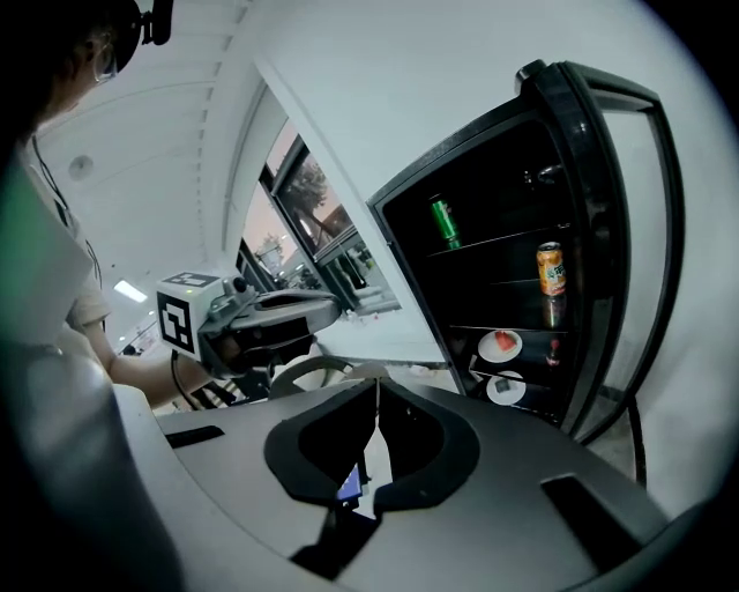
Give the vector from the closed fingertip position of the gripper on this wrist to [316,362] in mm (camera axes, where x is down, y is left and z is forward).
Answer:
(340, 345, 819)

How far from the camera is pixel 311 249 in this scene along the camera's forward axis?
1549 mm

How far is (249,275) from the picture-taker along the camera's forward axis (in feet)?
8.624

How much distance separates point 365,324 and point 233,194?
2.285 meters

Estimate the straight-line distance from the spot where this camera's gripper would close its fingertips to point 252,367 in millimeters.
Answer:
142

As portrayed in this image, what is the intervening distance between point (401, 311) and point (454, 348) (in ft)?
2.747

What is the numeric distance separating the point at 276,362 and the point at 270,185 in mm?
1809

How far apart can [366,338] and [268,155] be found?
174.9 centimetres

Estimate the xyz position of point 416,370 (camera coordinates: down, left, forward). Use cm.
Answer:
(53.3, -25.7, 113.6)

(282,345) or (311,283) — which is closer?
(282,345)

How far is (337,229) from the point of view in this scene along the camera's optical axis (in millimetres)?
1285

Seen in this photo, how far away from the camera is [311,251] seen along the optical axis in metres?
1.562

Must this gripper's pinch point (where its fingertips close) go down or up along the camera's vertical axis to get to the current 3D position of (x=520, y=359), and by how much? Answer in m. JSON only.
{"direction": "down", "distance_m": 0.191}

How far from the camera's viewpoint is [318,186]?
116.0cm

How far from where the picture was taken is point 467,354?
1.628 feet

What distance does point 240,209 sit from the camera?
173.5 cm

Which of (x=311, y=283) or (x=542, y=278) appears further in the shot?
(x=311, y=283)

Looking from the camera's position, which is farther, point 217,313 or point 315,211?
point 315,211

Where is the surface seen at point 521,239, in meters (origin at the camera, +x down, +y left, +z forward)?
(-0.134, -0.357, 0.359)

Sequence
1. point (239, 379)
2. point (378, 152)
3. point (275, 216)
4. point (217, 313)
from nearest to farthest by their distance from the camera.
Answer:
point (217, 313) < point (239, 379) < point (378, 152) < point (275, 216)

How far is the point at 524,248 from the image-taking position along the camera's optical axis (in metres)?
0.364

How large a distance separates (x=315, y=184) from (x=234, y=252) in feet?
7.837

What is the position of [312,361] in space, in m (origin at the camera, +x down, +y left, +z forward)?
(0.384, 0.375, 0.915)

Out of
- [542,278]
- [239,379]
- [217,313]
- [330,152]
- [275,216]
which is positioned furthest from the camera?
[275,216]

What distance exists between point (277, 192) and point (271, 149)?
1.257 ft

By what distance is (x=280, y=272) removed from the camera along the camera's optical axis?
2164 millimetres

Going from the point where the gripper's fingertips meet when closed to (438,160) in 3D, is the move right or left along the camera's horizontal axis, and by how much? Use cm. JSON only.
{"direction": "right", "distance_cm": 9.1}
